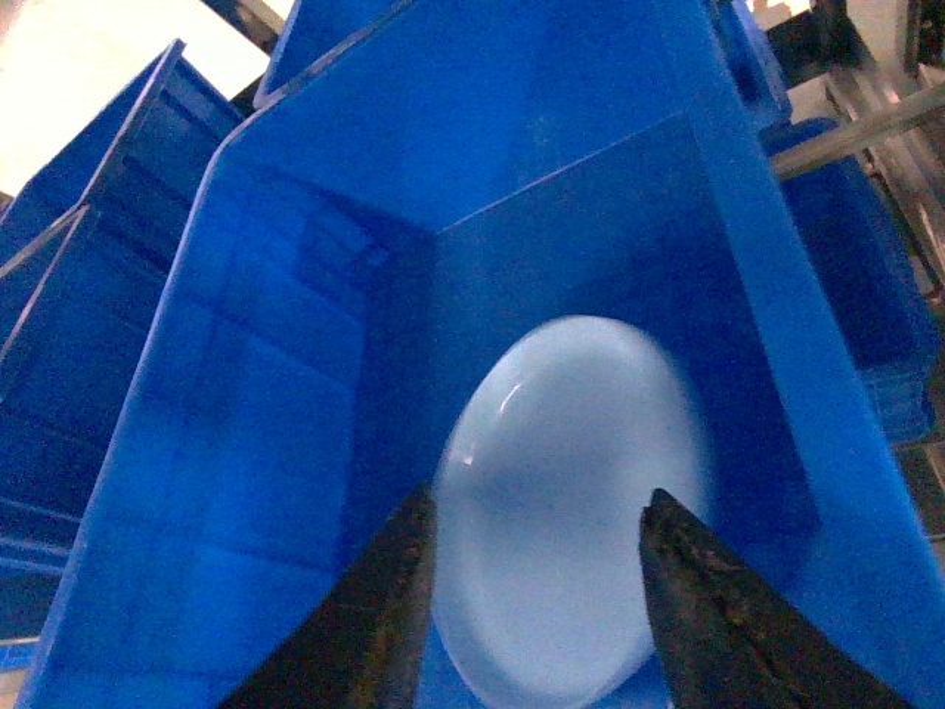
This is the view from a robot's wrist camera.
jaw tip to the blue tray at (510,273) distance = 0.35 m.
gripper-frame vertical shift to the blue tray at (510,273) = 0.09 m down.
